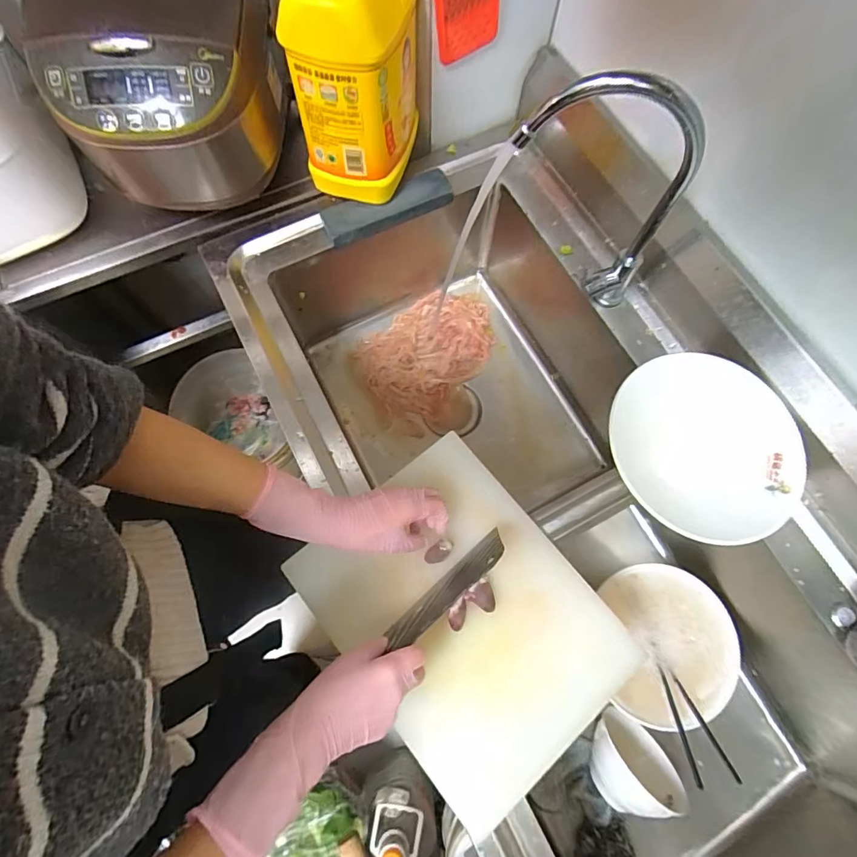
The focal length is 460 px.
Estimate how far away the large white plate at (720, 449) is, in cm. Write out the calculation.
Endpoints: (610, 448), (804, 448)
Actual size ≈ 23.8 cm
Apparent size = 804 - 610 = 194 px
Depth = focal length * actual size / apparent size = 460 * 23.8 / 194 = 56.4 cm
